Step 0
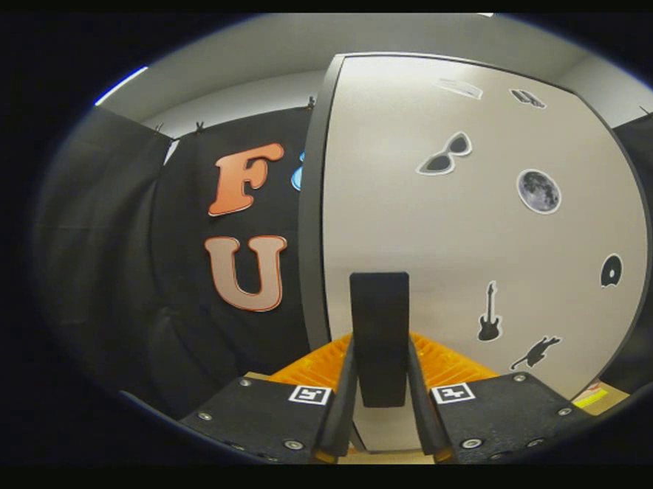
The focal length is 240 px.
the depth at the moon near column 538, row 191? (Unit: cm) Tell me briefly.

Roughly 12.8 centimeters from the viewpoint.

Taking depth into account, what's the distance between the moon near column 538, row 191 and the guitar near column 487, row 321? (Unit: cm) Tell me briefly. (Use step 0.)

Best guess: 12.9 centimeters.

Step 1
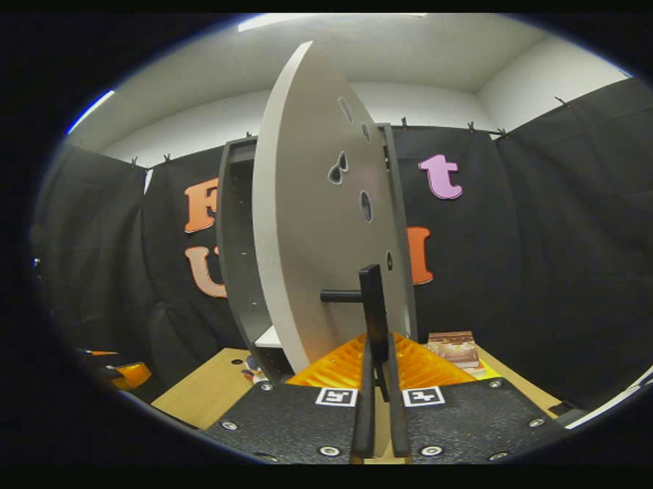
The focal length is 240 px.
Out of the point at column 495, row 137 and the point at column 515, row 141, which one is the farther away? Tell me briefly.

The point at column 495, row 137 is deeper.

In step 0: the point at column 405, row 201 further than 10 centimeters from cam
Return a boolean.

true

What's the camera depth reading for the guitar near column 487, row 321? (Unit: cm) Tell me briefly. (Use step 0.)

It's about 13.4 centimeters away.

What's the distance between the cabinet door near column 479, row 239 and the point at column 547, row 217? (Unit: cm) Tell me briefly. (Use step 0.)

That's roughly 7.2 centimeters.

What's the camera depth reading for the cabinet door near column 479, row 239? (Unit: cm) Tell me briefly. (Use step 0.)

It's roughly 13.7 centimeters from the lens.

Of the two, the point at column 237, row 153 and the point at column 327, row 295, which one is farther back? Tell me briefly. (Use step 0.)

Farther: the point at column 237, row 153

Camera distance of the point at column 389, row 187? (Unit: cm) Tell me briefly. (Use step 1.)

Maybe 45.2 centimeters.

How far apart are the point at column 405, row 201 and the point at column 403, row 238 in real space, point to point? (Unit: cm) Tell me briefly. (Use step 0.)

About 2.9 centimeters, straight-line.

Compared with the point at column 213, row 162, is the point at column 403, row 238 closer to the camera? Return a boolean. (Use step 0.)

true

